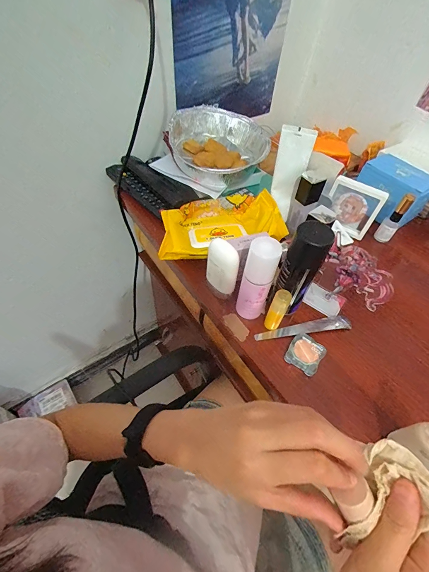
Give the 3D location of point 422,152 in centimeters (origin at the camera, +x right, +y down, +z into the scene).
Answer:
(43.5, -27.8, 59.5)

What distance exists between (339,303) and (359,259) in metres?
0.10

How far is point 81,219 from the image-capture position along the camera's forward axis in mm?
647

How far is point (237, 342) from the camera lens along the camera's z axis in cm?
39.0

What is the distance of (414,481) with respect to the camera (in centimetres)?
18.2

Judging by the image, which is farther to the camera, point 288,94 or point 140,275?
point 140,275

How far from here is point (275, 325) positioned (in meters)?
0.39

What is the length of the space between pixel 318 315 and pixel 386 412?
142 mm

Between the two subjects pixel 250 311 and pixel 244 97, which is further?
pixel 244 97

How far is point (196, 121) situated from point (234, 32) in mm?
175

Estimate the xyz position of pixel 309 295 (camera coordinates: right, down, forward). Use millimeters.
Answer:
(147, 15, 440)

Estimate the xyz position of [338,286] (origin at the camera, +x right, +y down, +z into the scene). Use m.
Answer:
(0.176, 0.000, 0.406)

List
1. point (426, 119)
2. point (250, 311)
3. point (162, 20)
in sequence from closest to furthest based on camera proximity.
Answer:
point (250, 311)
point (162, 20)
point (426, 119)

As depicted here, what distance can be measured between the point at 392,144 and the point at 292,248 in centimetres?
50.3

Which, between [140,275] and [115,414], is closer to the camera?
[115,414]

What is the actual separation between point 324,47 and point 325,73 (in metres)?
0.05

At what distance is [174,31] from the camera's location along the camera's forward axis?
486mm

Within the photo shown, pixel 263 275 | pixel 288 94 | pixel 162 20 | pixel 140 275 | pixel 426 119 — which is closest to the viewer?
pixel 263 275

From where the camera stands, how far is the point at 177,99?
22.42 inches

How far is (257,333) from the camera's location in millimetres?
393

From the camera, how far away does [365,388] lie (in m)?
0.36

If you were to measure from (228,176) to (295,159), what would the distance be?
4.46 inches

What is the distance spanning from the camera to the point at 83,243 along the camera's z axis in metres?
0.72
